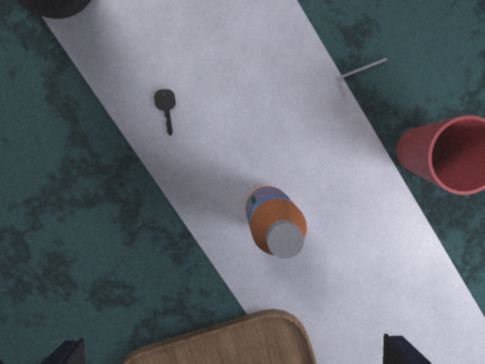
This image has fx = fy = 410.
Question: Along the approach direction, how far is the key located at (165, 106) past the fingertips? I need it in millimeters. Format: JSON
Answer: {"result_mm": 328}

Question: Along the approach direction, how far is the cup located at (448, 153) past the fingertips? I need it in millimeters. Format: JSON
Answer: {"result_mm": 318}

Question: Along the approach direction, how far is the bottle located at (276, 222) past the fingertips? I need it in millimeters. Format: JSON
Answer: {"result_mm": 209}

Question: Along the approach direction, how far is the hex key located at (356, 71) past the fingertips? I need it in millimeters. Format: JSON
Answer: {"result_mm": 333}

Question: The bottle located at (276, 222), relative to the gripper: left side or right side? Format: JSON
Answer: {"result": "right"}

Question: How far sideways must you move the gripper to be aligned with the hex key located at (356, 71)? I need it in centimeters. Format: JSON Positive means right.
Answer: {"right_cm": 13.5}

